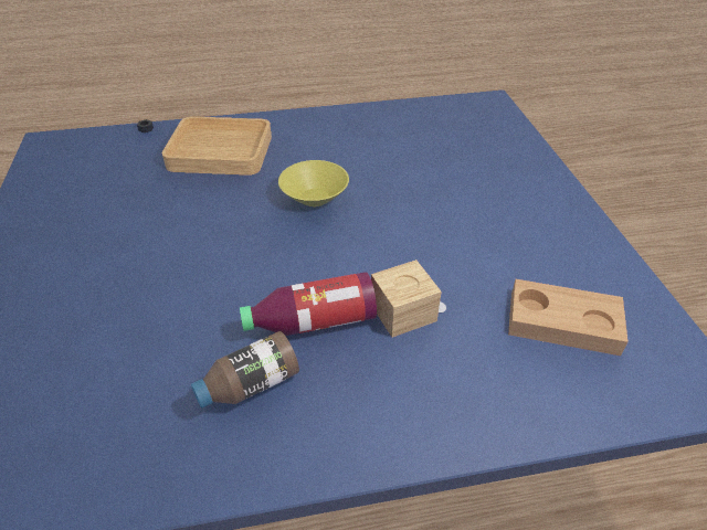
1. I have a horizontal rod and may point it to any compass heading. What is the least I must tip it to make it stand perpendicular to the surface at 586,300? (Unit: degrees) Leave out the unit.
90
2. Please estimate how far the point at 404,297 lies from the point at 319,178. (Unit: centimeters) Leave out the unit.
34.3
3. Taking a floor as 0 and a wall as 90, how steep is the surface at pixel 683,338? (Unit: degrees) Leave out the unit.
0
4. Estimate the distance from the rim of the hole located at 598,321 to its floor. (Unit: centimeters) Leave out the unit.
0.8
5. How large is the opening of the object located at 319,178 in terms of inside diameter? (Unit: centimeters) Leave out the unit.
10.9
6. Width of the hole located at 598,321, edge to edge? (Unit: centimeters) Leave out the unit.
3.9
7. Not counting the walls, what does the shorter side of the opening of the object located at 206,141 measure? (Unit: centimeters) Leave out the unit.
13.3
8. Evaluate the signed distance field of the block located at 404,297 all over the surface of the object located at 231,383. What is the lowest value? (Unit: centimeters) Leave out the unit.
13.2
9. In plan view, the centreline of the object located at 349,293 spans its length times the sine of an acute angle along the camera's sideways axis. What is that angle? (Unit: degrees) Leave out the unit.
76
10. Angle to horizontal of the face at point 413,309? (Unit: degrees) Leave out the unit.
90
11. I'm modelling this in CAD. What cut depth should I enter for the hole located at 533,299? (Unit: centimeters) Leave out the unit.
2.0
